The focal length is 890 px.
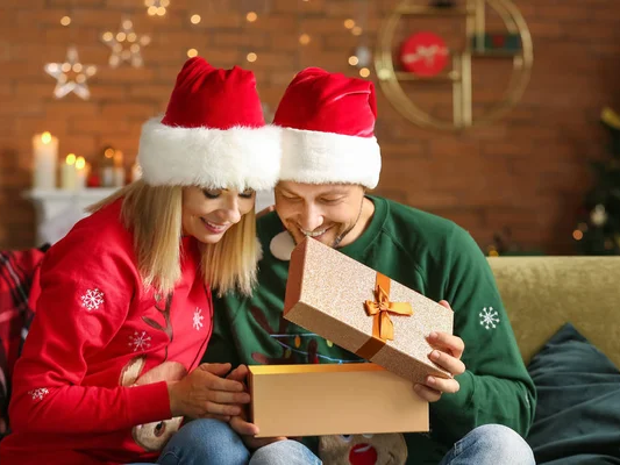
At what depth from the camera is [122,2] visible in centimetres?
499

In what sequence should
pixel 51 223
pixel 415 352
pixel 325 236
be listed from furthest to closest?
pixel 51 223
pixel 325 236
pixel 415 352

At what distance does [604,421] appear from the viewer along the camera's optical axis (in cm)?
198

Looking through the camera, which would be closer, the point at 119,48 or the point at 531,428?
the point at 531,428

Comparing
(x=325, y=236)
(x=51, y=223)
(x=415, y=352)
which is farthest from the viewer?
(x=51, y=223)

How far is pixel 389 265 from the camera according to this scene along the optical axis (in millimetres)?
2002

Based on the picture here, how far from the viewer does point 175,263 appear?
1809 mm

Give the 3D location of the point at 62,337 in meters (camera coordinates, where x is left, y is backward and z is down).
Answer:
(0.46, -1.65, 0.19)

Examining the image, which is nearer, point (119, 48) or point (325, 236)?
point (325, 236)

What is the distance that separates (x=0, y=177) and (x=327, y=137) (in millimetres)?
3549

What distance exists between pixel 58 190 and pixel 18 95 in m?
0.61

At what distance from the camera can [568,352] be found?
219 centimetres

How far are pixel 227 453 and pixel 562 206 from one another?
4138 mm

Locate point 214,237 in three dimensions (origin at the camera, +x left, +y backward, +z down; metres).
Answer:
(0.20, -1.84, 0.01)

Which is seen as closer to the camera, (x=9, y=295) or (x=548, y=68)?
(x=9, y=295)

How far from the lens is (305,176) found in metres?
1.87

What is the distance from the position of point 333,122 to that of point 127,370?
0.67 metres

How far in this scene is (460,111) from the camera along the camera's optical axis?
5.23m

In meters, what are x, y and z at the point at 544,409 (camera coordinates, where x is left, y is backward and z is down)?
(-0.56, -2.12, 0.42)

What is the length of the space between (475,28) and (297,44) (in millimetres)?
1050

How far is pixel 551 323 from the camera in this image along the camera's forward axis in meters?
2.30

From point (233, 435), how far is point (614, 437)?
0.84 meters

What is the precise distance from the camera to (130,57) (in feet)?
16.4
